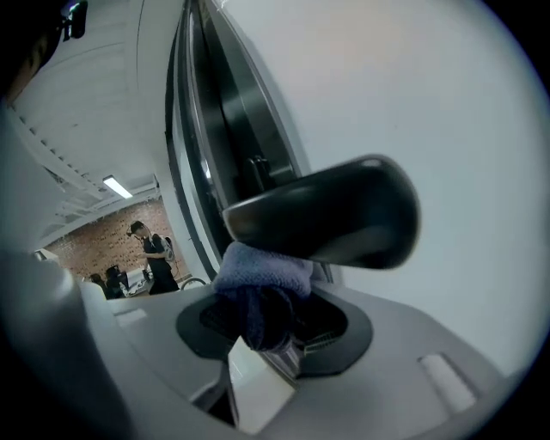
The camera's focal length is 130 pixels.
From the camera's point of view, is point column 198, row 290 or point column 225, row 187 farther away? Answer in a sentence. Point column 225, row 187 is more distant.
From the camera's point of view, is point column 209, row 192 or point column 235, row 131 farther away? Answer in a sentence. Point column 209, row 192 is more distant.
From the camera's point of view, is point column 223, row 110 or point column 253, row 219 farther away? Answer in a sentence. Point column 223, row 110 is more distant.
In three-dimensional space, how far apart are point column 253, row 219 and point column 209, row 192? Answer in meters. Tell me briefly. About 0.124 metres apart.
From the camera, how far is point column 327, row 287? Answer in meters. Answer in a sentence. The depth is 0.082 metres.
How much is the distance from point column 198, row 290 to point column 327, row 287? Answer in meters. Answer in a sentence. The distance is about 0.090 metres.
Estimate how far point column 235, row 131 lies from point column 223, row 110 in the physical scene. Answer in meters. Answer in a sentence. I get 0.046 metres.
